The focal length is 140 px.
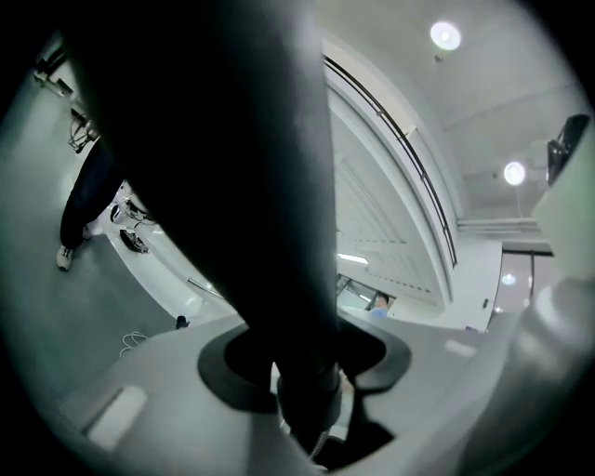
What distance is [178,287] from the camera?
1268 mm

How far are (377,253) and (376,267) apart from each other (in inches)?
34.74

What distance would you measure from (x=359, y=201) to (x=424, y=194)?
1078mm

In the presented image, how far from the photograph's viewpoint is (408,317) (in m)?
2.57

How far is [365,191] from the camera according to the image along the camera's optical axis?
6.646ft

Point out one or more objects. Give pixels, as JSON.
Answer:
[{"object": "smooth dark wand", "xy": [271, 186]}]

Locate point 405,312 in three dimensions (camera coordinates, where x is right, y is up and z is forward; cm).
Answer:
(257.0, -184.5, 272.1)

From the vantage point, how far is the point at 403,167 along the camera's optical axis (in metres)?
1.30

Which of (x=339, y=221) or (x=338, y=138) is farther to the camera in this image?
(x=339, y=221)

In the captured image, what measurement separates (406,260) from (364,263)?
3.273ft

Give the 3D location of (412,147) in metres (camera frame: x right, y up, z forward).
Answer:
(1.773, 1.449, 1.645)

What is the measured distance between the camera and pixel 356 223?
2920 millimetres

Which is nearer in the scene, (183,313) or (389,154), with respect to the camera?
(183,313)

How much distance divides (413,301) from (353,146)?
3.79 m

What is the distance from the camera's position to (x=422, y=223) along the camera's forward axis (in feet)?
4.96

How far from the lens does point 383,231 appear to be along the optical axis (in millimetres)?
2454

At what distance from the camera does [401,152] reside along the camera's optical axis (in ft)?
4.12

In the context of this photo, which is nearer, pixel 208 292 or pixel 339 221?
pixel 208 292
